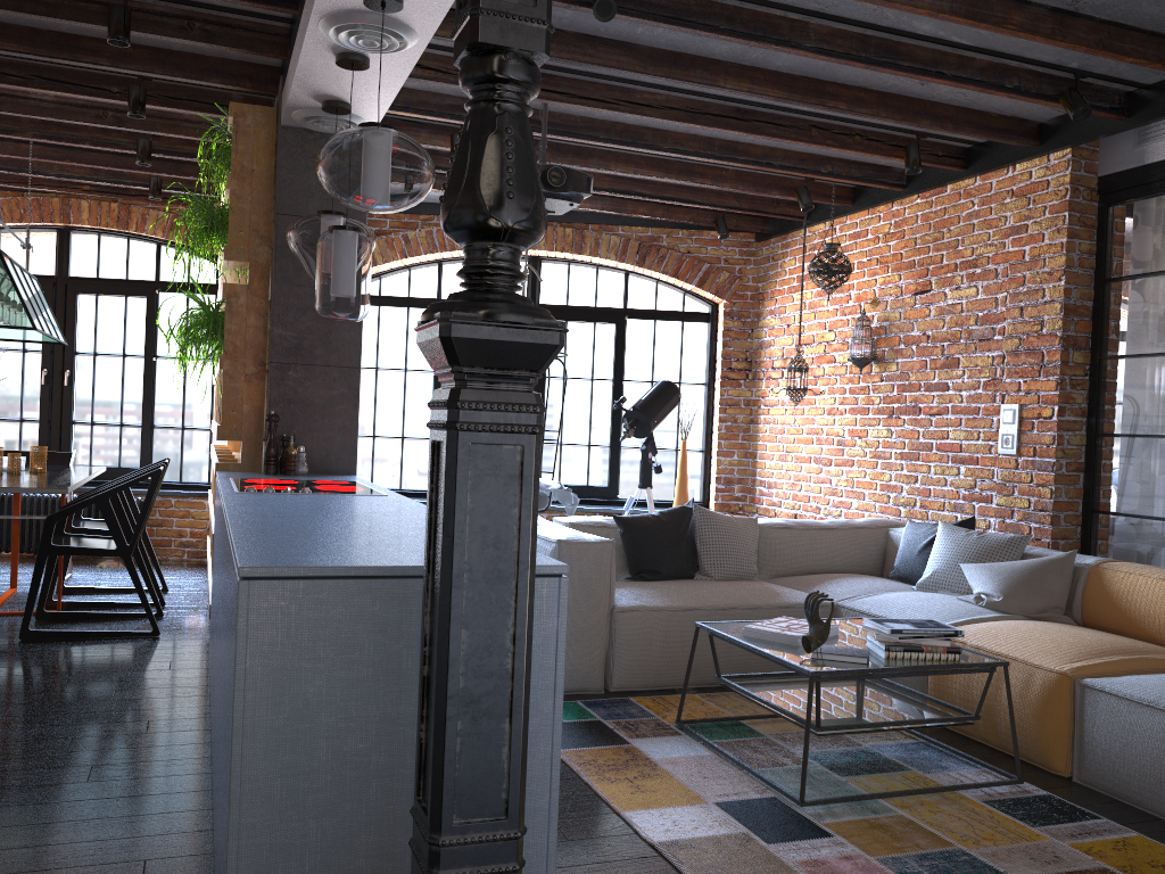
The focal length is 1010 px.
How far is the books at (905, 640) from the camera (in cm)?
338.9
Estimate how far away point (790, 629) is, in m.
3.567
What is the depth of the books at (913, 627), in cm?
336.8
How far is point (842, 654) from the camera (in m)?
3.234
